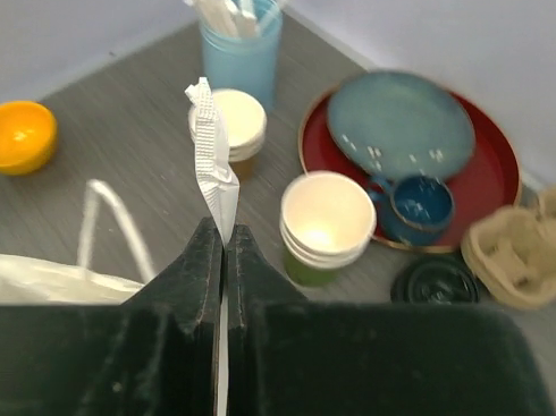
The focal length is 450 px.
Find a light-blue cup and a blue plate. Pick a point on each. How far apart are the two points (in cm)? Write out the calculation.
Light-blue cup: pixel (239, 64), depth ≈ 57.6 cm
Blue plate: pixel (394, 122), depth ≈ 65.6 cm
Gap in the image plane ≈ 23.9 cm
Depth gap = 65.6 - 57.6 = 8.0 cm
Total distance = √(gap in the image plane² + depth gap²) = √(23.9² + 8.0²) = 25.2 cm
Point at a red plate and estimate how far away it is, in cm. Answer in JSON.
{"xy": [487, 187], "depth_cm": 60.6}
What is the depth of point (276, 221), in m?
0.58
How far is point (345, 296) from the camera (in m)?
0.53
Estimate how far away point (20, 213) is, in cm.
58.5
